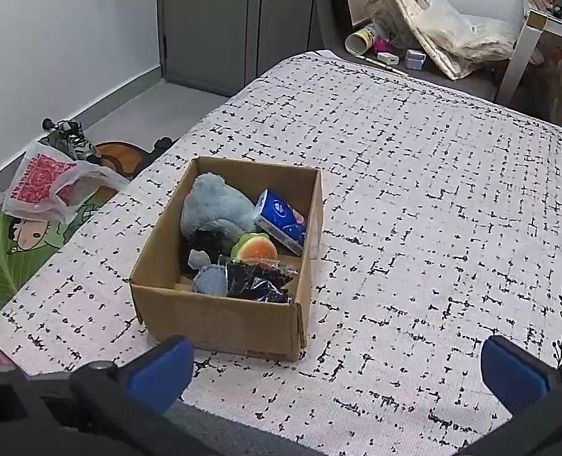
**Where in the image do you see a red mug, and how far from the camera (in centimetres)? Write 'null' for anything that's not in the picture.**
null

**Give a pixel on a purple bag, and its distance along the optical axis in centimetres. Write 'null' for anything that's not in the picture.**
null

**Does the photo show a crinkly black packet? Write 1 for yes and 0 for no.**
1

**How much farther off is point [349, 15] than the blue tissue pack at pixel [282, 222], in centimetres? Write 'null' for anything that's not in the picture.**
52.5

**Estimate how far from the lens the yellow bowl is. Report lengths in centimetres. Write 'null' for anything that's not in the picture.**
null

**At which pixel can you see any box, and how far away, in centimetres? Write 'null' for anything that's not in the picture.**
[220, 313], 36.8 centimeters

